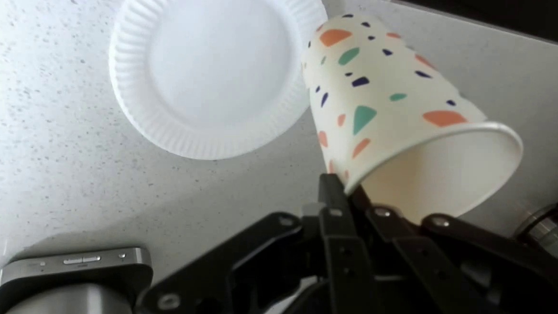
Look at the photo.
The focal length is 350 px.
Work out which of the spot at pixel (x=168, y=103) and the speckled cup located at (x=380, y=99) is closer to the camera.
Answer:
The speckled cup located at (x=380, y=99).
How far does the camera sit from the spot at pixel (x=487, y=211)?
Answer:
94.7 cm.
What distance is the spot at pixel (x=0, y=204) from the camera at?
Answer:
35.5 cm.
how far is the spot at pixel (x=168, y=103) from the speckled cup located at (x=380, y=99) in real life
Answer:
26.5 cm.
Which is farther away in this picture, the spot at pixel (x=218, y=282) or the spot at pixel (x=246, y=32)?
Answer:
The spot at pixel (x=246, y=32).
